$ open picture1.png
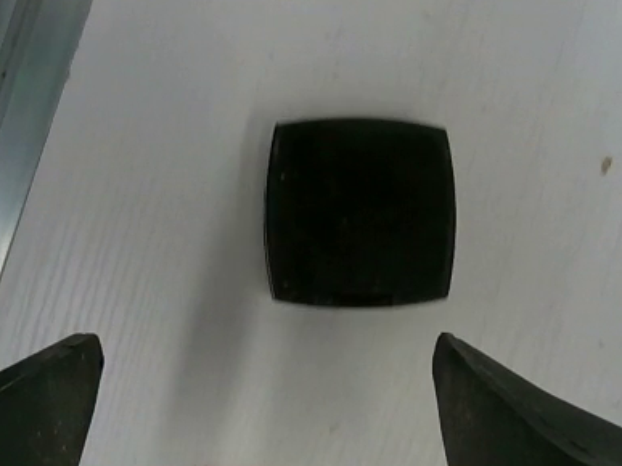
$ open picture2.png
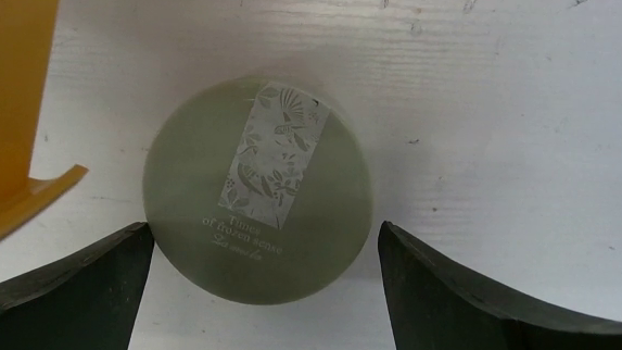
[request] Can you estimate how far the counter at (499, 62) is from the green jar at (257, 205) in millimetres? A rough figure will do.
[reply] ~95 mm
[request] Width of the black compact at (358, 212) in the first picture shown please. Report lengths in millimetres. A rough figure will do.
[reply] ~65 mm
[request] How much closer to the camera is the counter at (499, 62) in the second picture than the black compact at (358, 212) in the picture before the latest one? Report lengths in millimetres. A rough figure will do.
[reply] 72 mm
